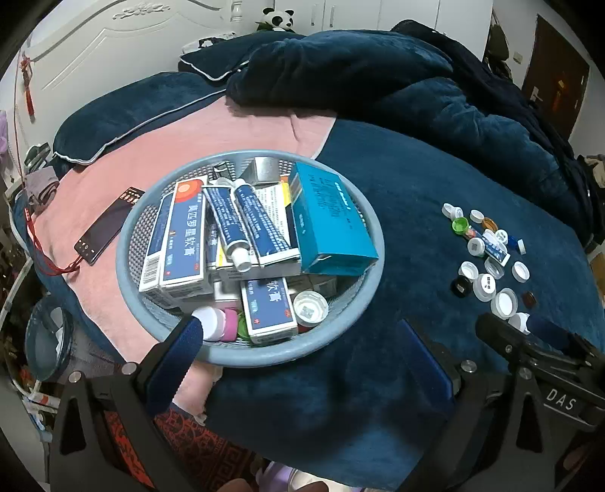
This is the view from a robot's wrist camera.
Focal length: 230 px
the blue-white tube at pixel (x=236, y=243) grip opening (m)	0.018
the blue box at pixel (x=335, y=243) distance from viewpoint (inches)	6.9
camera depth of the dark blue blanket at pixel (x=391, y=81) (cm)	47.9
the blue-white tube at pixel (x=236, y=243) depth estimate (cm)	15.8
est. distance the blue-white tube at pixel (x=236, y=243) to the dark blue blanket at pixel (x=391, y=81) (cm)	63.7
